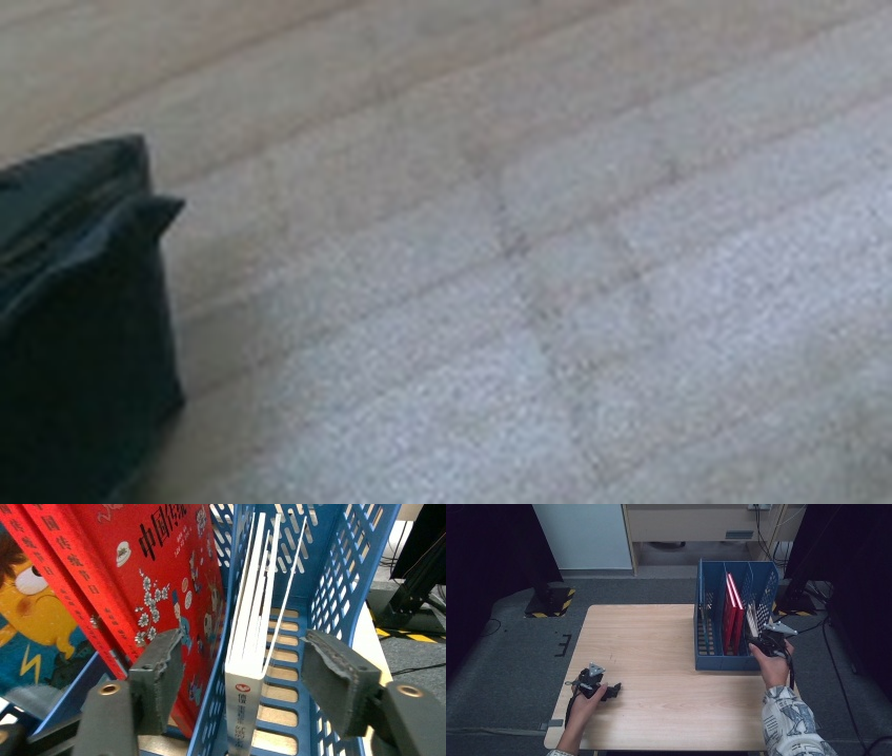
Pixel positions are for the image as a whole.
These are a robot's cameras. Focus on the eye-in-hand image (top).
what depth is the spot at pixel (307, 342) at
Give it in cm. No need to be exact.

10 cm, roughly.

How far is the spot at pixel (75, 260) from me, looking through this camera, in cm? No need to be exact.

It's about 8 cm away.

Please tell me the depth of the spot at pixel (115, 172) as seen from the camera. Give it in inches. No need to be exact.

Somewhere near 3 in.

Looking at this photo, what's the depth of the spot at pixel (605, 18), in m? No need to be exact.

I'd estimate 0.11 m.

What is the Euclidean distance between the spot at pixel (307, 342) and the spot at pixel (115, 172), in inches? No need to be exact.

Looks like 1 in.

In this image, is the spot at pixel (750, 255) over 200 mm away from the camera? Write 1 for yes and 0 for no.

0

